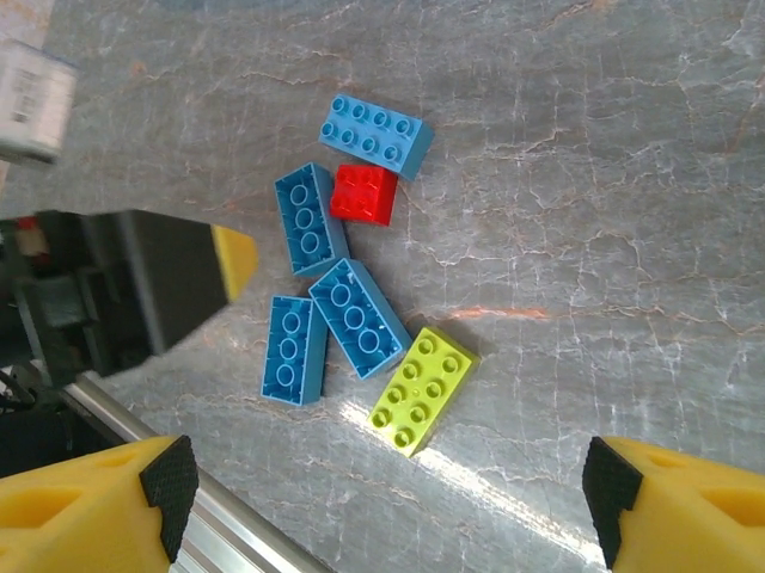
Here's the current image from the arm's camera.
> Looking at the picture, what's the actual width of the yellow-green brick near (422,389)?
Approximately 3.2 cm.
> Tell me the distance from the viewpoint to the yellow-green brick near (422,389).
Approximately 24.6 cm.
